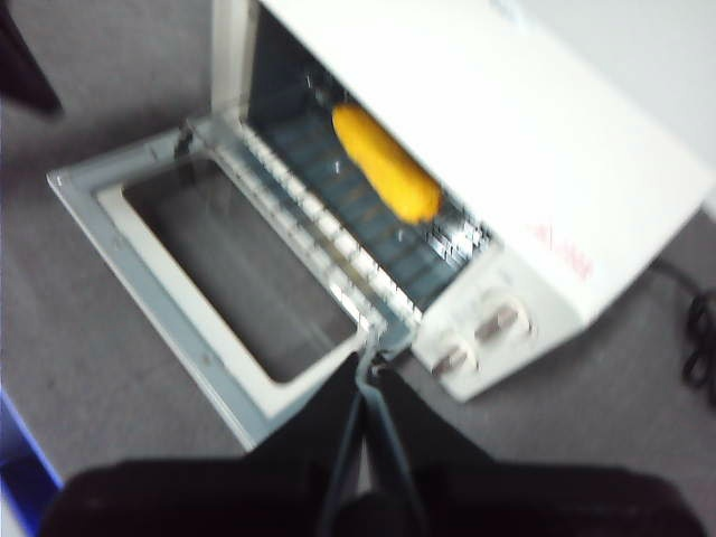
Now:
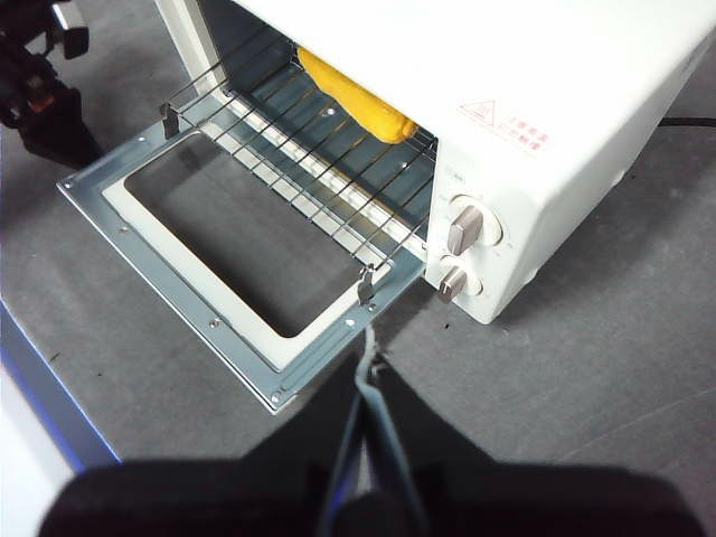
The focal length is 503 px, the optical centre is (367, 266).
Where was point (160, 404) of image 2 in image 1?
[118, 430]
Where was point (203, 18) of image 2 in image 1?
[254, 49]
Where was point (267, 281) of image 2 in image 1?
[252, 317]
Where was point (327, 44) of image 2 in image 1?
[413, 130]
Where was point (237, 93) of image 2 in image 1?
[255, 123]
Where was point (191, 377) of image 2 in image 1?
[157, 405]
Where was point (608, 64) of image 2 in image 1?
[634, 214]
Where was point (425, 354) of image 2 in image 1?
hidden
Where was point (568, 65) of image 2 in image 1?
[606, 207]
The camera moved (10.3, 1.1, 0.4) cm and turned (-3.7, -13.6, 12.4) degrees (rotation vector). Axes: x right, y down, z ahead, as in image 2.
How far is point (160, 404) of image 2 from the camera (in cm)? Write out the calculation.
Same point in image 1: (118, 430)
Lens distortion: small
Without the rotation = (118, 430) rotated by (3.7, 13.6, -12.4) degrees = (289, 417)
Disparity in x = 289 − 160 = 129 px
Pixels from centre = 289 − 367 = -78 px
Depth = (focal length × move right − pixels from centre × move ahead) / disparity = (503 × 10.3 − (-78) × 0.4) / 129 = (5180.9 − (-31.2)) / 129 = 5212.1 / 129 = 40.4 cm
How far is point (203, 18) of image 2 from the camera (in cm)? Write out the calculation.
Same point in image 1: (254, 49)
Lens distortion: small
Without the rotation = (254, 49) rotated by (3.7, 13.6, -12.4) degrees = (326, 35)
Disparity in x = 326 − 203 = 123 px
Pixels from centre = 326 − 367 = -41 px
Depth = (focal length × move right − pixels from centre × move ahead) / disparity = (503 × 10.3 − (-41) × 0.4) / 123 = (5180.9 − (-16.4)) / 123 = 5197.3 / 123 = 42.3 cm
